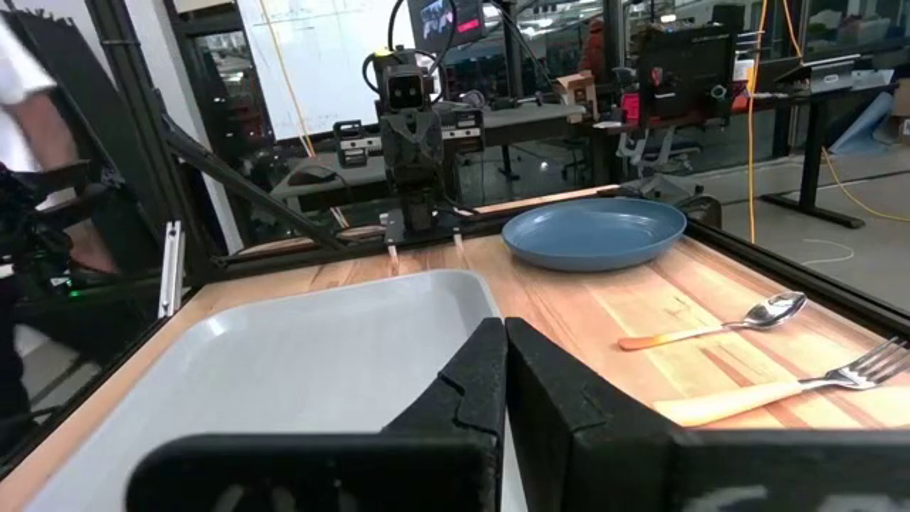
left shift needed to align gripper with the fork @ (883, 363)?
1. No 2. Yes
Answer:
1.
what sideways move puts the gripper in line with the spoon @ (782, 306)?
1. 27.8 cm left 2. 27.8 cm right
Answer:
2.
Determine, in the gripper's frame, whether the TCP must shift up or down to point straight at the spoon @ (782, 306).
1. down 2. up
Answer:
1.
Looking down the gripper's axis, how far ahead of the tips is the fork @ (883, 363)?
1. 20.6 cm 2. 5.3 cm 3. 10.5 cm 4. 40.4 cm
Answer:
1.
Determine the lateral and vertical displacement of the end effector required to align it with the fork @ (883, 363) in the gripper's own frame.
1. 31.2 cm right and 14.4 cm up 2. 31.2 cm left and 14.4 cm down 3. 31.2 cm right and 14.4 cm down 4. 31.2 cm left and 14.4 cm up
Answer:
3.
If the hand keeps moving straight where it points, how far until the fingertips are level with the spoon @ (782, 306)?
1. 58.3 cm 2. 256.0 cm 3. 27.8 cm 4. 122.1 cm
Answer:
3.
